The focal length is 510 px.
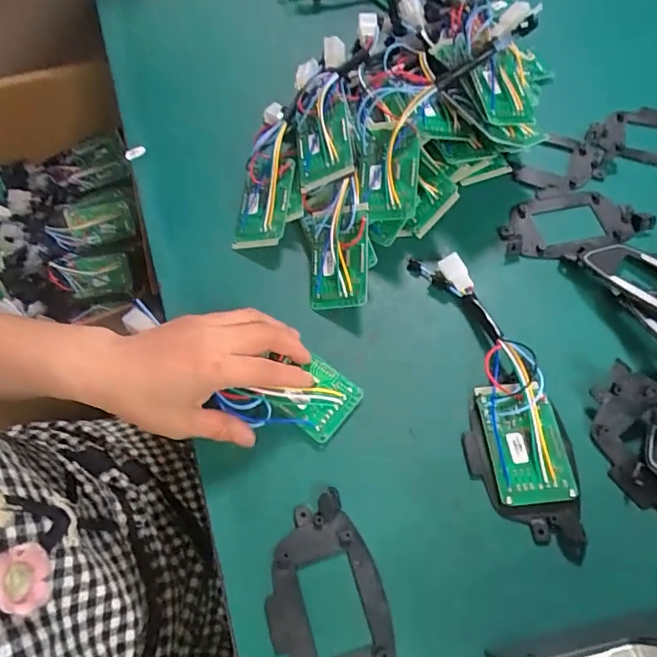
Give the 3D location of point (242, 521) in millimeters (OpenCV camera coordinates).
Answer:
(-59, 131, 348)

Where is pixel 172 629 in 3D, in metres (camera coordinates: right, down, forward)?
(-0.130, 0.251, 0.426)

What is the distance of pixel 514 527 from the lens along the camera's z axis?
328 mm

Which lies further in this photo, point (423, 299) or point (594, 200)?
point (594, 200)

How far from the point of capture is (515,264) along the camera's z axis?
16.75 inches

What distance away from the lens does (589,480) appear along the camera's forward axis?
340 mm

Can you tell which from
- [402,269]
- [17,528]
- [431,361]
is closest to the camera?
[17,528]

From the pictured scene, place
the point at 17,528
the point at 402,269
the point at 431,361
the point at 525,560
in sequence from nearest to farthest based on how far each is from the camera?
1. the point at 17,528
2. the point at 525,560
3. the point at 431,361
4. the point at 402,269

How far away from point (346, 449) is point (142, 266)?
43.5 cm

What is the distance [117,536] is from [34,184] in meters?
0.691

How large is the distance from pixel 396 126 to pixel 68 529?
36.8 centimetres

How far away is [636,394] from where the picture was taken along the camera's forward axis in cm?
34.9

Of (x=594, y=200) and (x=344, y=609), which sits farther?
(x=594, y=200)

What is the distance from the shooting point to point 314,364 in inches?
15.00

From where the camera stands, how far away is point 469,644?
31.2 centimetres

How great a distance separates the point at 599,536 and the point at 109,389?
1.053 ft

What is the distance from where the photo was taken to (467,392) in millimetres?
370

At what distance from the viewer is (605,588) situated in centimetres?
31.1

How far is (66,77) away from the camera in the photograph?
0.802 meters

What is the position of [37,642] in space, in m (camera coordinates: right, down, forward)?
(-0.153, 0.165, 0.269)

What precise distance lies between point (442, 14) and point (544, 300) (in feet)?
0.931

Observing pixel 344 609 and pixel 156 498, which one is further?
pixel 156 498

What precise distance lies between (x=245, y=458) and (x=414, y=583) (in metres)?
0.137
